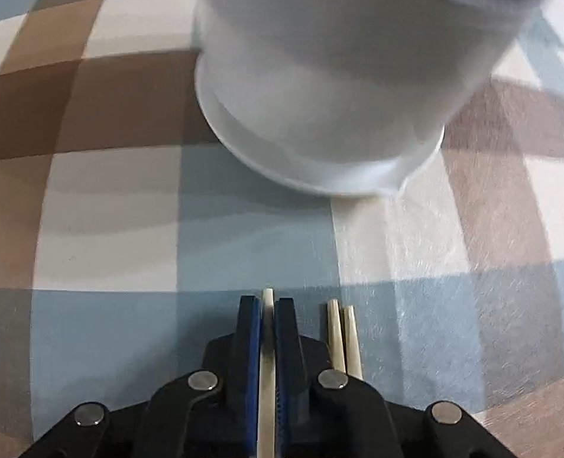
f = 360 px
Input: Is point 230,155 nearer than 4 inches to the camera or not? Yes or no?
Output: No.
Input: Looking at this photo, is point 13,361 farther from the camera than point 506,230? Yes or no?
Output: No.
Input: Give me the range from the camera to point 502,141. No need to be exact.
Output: Maybe 8 inches.
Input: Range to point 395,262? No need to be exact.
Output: It's roughly 6 inches from the lens.
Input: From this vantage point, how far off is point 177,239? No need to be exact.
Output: Maybe 6 inches.
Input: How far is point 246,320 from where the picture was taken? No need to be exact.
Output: Somewhere near 4 inches.
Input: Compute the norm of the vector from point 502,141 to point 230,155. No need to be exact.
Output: Estimated: 7 inches.
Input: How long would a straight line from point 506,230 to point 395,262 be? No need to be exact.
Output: Roughly 3 inches in a straight line.
